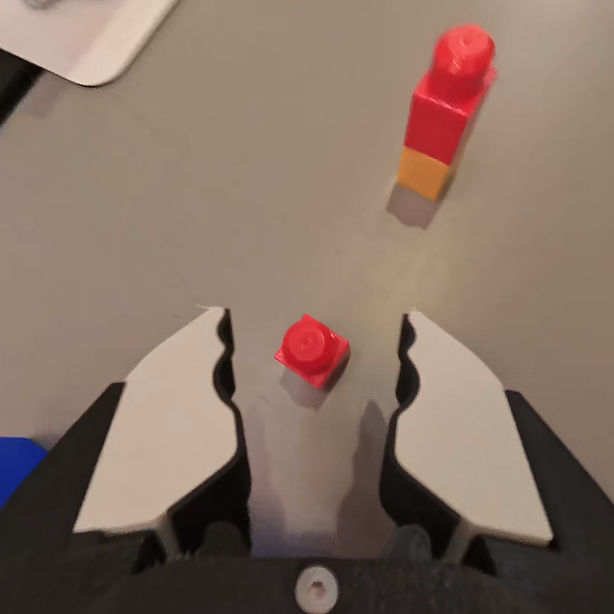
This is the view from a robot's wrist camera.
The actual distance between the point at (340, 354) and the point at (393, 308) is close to 2.3 inches.
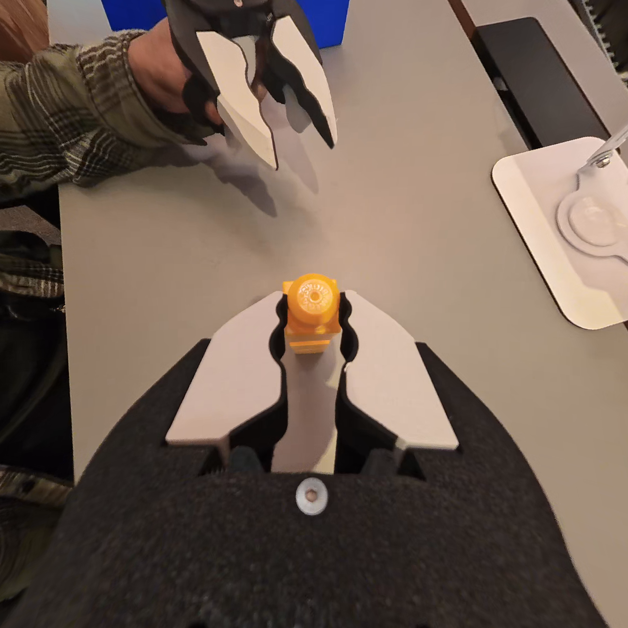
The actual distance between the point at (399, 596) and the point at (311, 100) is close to 10.5 inches.
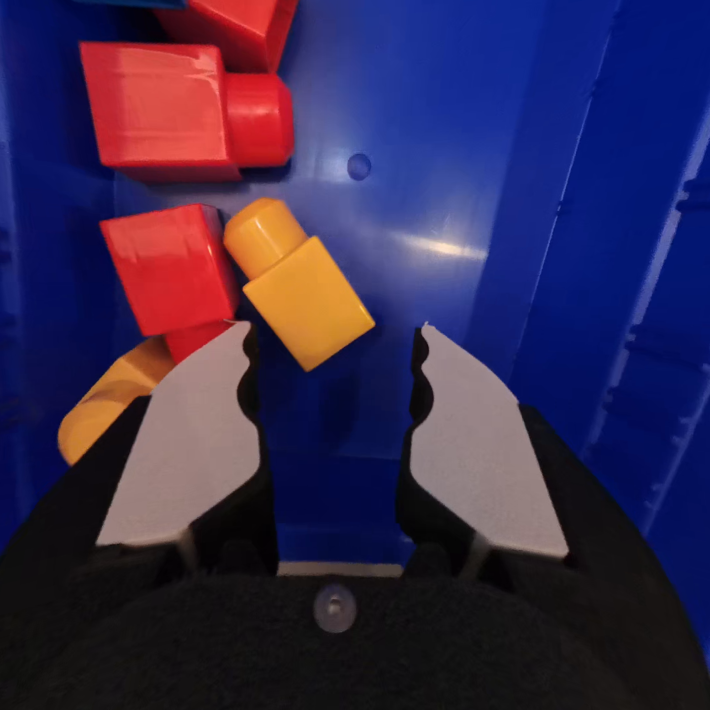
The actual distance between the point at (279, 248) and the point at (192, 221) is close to 1.1 inches.
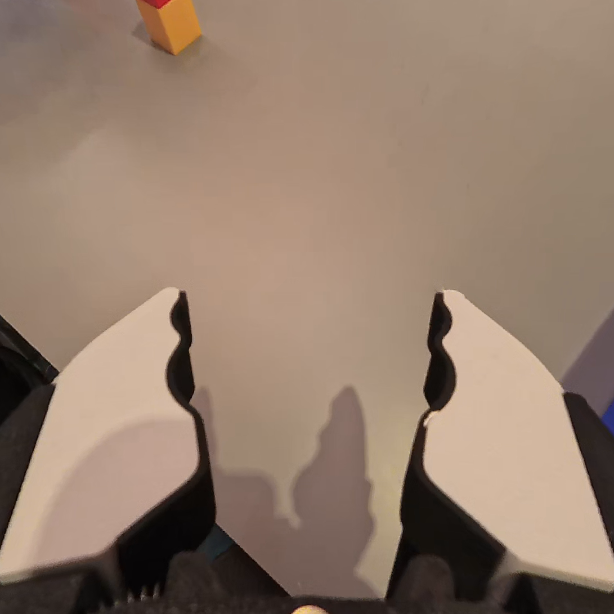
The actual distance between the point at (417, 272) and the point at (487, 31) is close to 8.9 inches.
